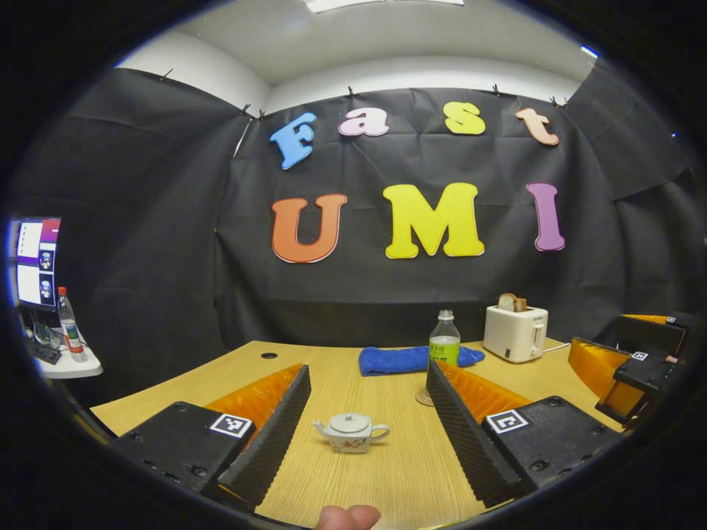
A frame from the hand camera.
<question>How far is it from the spot at pixel (x=339, y=327) over to the spot at pixel (x=509, y=128)?
(a) 1207 millimeters (b) 671 millimeters (c) 2171 millimeters (d) 373 millimeters</question>
<answer>(a) 1207 millimeters</answer>
<question>Tell me the distance from the viewpoint to the spot at pixel (x=185, y=334).
(a) 697 millimeters (b) 1132 millimeters (c) 430 millimeters (d) 1836 millimeters</question>
<answer>(a) 697 millimeters</answer>
<question>Estimate the true distance between the spot at pixel (x=185, y=334) and the spot at pixel (x=420, y=336).
(a) 877 millimeters (b) 1843 millimeters</question>
<answer>(a) 877 millimeters</answer>
